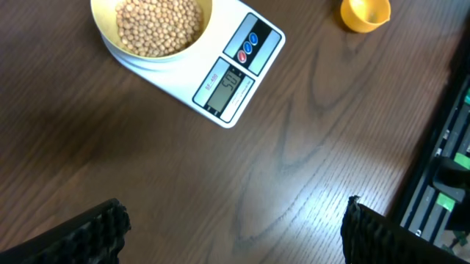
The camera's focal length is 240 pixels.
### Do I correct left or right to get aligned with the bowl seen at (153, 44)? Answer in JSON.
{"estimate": "left"}

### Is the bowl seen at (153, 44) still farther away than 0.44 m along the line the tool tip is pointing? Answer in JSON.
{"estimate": false}

